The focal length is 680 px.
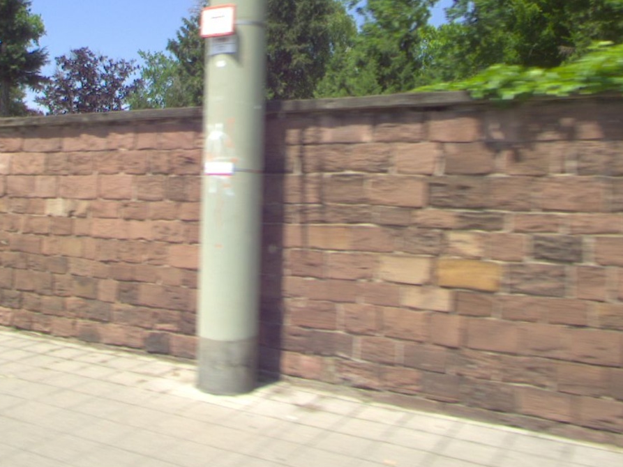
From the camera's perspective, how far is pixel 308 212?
4.87 m

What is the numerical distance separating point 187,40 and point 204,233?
20.4m

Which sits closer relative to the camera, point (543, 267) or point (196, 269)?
point (543, 267)

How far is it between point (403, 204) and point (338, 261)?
1.95ft

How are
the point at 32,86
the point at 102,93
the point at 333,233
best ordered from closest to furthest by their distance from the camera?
the point at 333,233 → the point at 32,86 → the point at 102,93

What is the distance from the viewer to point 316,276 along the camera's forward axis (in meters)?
4.87

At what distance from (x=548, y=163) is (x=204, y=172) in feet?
8.04

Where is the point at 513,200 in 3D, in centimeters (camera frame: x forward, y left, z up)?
(429, -119, 20)

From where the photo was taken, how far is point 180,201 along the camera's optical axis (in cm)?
537

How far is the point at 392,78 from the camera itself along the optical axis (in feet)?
68.7

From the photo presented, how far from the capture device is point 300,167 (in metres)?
4.89

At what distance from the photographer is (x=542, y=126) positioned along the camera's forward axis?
4.22 metres

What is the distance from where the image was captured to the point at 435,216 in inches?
178

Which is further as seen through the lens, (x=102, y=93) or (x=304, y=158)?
(x=102, y=93)

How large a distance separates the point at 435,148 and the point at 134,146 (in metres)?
2.50

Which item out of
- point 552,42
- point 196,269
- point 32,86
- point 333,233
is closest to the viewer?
point 333,233

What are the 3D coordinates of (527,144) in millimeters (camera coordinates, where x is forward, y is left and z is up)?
(4266, -1279, 520)

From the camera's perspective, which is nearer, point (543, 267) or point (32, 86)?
point (543, 267)

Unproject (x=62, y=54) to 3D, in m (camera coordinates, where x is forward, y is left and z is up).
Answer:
(56.41, 21.59, 14.85)

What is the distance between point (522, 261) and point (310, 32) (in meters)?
24.9

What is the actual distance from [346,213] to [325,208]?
17 centimetres

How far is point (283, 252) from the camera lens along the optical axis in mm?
4982

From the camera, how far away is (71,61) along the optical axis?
5665cm
